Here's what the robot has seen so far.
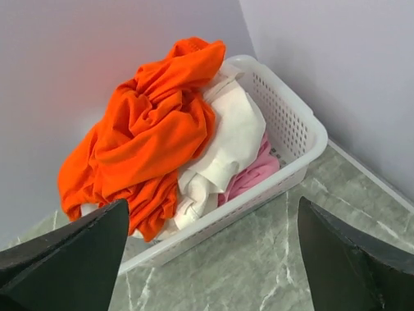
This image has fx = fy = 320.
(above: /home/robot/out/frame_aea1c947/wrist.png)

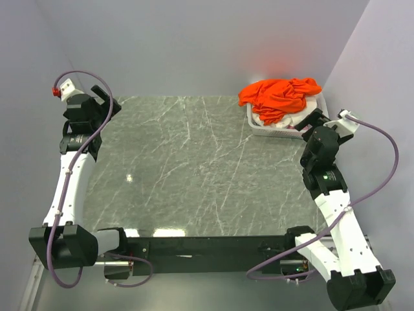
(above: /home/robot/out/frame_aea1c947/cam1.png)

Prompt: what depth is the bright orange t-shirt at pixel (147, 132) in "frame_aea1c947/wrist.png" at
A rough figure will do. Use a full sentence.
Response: The bright orange t-shirt at pixel (147, 132) in "frame_aea1c947/wrist.png" appears at a camera distance of 365 mm.

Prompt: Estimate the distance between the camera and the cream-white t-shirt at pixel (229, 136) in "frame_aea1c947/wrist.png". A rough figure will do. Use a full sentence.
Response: The distance from the camera to the cream-white t-shirt at pixel (229, 136) in "frame_aea1c947/wrist.png" comes out to 408 mm.

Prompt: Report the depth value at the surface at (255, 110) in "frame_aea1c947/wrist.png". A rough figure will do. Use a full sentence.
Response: The surface at (255, 110) in "frame_aea1c947/wrist.png" lies at roughly 428 mm from the camera.

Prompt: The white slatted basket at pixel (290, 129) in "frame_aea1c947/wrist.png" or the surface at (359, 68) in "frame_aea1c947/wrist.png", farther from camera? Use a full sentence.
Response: Between the white slatted basket at pixel (290, 129) in "frame_aea1c947/wrist.png" and the surface at (359, 68) in "frame_aea1c947/wrist.png", the object deeper in the scene is the white slatted basket at pixel (290, 129) in "frame_aea1c947/wrist.png".

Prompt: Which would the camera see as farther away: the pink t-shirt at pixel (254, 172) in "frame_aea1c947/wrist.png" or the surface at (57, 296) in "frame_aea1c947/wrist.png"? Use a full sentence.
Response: Between the pink t-shirt at pixel (254, 172) in "frame_aea1c947/wrist.png" and the surface at (57, 296) in "frame_aea1c947/wrist.png", the object deeper in the scene is the pink t-shirt at pixel (254, 172) in "frame_aea1c947/wrist.png".

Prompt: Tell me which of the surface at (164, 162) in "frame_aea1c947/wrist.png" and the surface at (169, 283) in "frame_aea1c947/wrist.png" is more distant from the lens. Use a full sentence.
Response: Looking at the surface at (164, 162) in "frame_aea1c947/wrist.png" and the surface at (169, 283) in "frame_aea1c947/wrist.png", the one further back is the surface at (169, 283) in "frame_aea1c947/wrist.png".

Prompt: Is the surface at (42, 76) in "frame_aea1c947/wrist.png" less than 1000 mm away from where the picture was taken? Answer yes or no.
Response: yes

